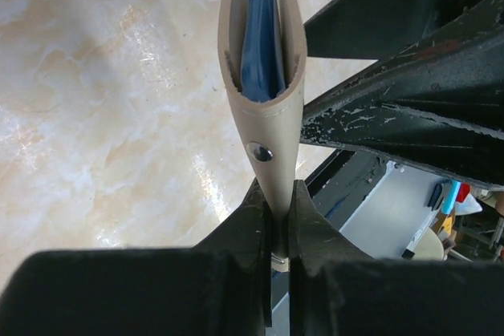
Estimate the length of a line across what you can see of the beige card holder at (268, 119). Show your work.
Real size ≈ 1.6 cm
Opposite edges: (230, 106), (302, 106)
Size in pixels = 302 - 230 = 72 px
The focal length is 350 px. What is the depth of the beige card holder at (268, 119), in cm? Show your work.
Depth = focal length × real size / size in pixels = 350 × 1.6 / 72 = 7.8 cm
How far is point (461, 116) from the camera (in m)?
0.114
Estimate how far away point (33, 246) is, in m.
0.212
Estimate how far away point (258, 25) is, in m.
0.096
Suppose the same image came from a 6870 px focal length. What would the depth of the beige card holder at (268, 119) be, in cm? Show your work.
Depth = focal length × real size / size in pixels = 6870 × 1.6 / 72 = 152.7 cm
